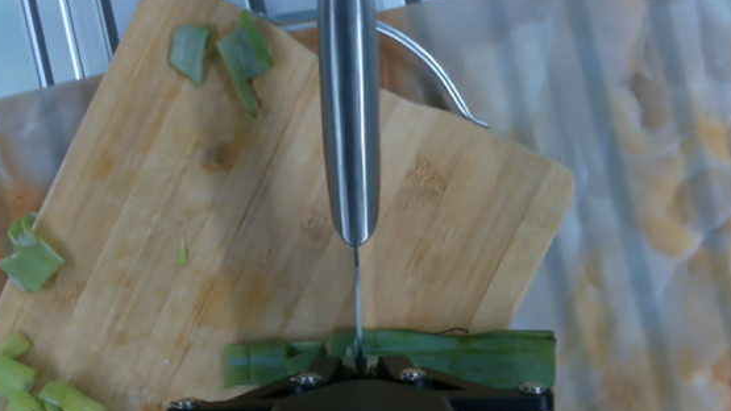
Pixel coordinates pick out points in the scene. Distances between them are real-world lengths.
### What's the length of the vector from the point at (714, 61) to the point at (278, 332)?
~25.8 cm

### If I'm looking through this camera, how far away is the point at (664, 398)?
~30.3 cm

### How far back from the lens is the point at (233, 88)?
~29.7 cm

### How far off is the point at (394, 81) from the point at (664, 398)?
~21.3 cm

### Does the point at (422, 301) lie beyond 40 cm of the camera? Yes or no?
no

